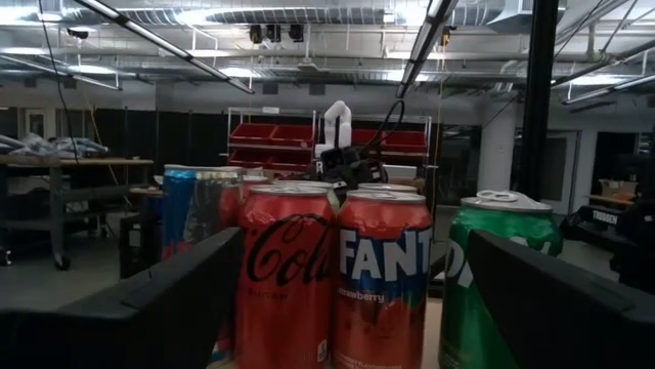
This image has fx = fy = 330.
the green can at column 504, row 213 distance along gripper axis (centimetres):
9
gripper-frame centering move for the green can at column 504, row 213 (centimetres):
right by 10 / down by 3
